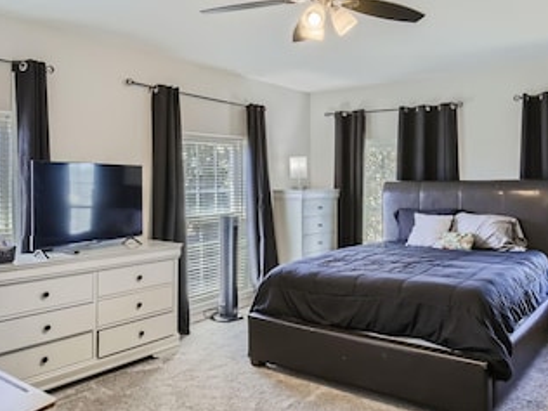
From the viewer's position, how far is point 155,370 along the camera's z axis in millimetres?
3606

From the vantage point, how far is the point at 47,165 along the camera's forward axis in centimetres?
334

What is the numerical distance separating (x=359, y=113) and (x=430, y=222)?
1632 millimetres

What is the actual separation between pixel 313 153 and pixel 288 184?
0.64 meters

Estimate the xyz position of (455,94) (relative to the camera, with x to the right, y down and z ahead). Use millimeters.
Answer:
(1901, -1179, 5264)

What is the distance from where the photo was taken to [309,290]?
11.1 ft

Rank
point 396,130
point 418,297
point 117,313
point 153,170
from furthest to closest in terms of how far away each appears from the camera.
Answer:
point 396,130
point 153,170
point 117,313
point 418,297

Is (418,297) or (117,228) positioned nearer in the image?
(418,297)

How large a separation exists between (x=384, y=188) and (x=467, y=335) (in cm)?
284

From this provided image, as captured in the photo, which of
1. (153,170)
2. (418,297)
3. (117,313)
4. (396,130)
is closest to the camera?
(418,297)

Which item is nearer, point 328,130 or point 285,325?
point 285,325

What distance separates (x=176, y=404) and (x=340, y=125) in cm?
385

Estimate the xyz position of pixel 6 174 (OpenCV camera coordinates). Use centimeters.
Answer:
(-183, -22, 342)

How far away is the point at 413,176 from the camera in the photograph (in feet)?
17.9

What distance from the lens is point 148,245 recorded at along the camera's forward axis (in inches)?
156

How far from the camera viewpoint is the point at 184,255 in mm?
4420

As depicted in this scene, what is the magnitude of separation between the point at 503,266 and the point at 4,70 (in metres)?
3.70

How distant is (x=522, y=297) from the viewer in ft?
11.0

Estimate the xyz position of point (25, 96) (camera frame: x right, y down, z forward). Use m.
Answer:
(-1.69, -0.75, 3.37)

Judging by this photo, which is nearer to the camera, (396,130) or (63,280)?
(63,280)

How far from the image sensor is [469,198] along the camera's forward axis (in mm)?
4975

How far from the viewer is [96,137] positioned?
12.9ft

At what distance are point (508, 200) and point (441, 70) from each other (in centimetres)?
144
